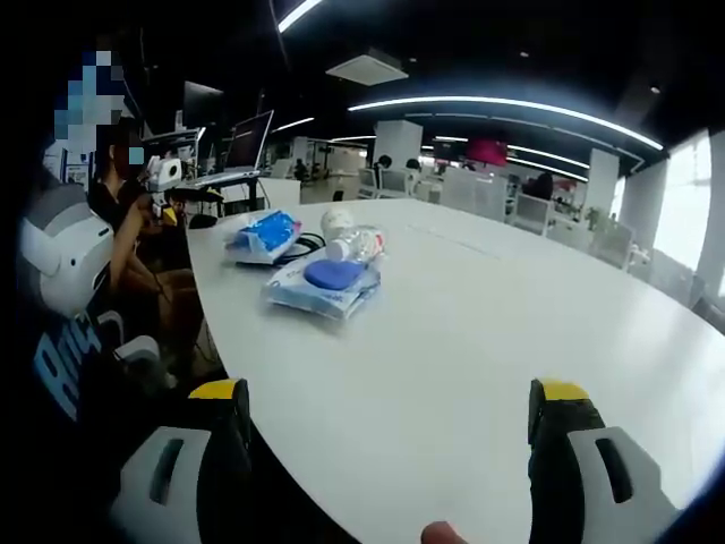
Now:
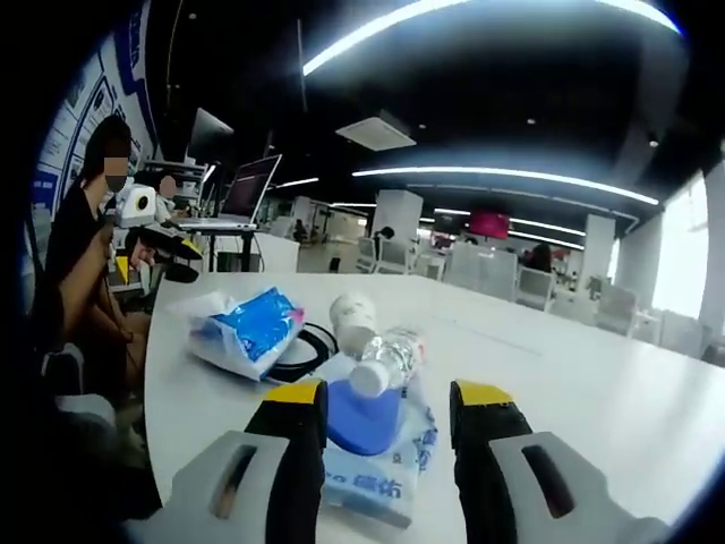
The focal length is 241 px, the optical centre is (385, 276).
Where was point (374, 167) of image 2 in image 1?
[369, 100]
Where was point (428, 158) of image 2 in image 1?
[423, 88]
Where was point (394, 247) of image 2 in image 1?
[394, 175]
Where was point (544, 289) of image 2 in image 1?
[542, 215]
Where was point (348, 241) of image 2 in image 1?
[349, 174]
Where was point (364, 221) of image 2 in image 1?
[364, 153]
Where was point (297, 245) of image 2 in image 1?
[298, 183]
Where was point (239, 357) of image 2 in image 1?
[260, 251]
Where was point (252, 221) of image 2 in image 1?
[255, 168]
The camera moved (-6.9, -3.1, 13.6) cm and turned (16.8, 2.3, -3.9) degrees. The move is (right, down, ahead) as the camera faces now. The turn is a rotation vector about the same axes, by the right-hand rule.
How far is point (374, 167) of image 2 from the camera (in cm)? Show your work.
Same point in image 1: (369, 100)
Lens distortion: too large to triangulate
Estimated depth ≈ 455.7 cm
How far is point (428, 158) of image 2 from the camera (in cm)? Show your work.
Same point in image 1: (423, 88)
Lens distortion: too large to triangulate
Estimated depth ≈ 391.1 cm
